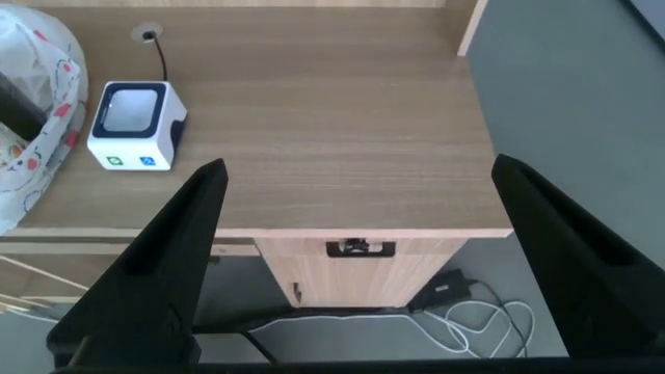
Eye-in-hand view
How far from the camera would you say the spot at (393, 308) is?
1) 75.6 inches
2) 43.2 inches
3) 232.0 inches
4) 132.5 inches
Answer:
2) 43.2 inches
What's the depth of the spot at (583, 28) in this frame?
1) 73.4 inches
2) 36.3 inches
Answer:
1) 73.4 inches
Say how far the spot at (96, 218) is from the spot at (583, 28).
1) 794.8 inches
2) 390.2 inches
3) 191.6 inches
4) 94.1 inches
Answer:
4) 94.1 inches
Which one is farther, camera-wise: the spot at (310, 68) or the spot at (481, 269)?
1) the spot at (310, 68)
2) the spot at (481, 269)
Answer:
2) the spot at (481, 269)
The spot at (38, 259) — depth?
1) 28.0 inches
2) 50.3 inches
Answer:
1) 28.0 inches
